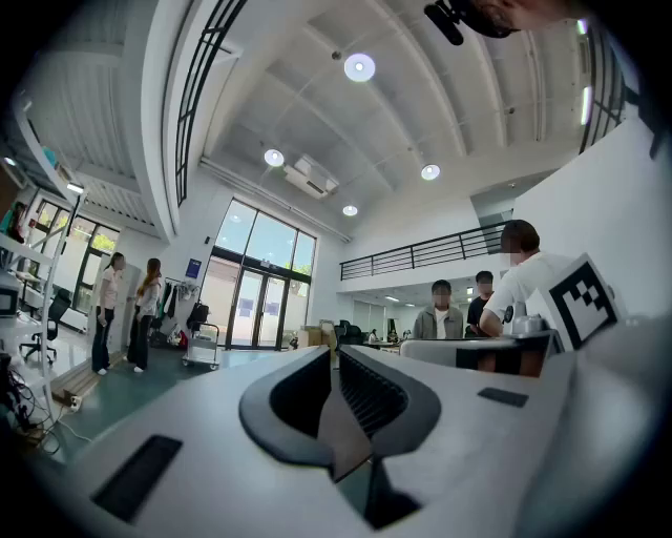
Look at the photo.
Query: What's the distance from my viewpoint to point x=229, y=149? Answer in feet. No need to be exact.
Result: approximately 12 ft
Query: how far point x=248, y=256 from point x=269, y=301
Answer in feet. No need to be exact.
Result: approximately 5 ft
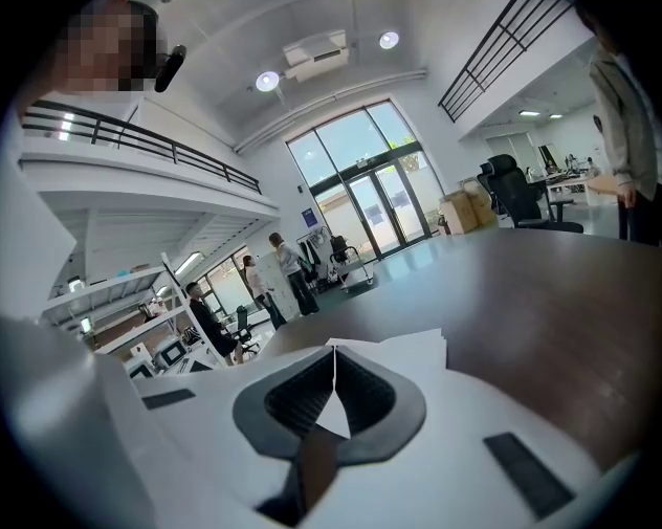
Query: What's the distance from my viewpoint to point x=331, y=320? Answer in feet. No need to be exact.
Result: approximately 2 ft
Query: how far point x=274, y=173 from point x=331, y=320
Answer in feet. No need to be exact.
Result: approximately 15 ft
